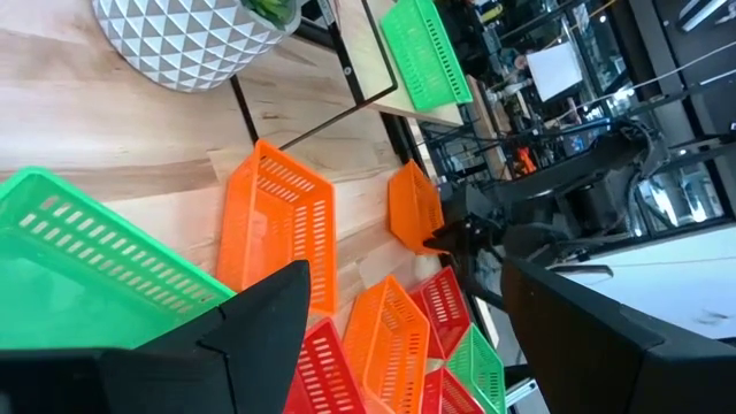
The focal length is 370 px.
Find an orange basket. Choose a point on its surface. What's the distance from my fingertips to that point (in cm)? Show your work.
Where the fingertips would meet: pixel (406, 275), depth ~ 11.0 cm
Orange basket: pixel (280, 200), depth ~ 43.1 cm
Forward = object depth - fingertip depth = 43.1 - 11.0 = 32.1 cm
Right of the fingertips ~ -11.6 cm
Down from the fingertips ~ -3.1 cm
Straight-line distance = sqrt(forward**2 + right**2 + down**2) = sqrt(32.1**2 + (-11.6)**2 + (-3.1)**2) = 34.3 cm
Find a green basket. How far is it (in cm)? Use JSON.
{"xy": [100, 289], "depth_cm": 25.5}
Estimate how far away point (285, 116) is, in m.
0.498
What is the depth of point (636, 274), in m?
3.827
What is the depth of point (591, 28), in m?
3.779
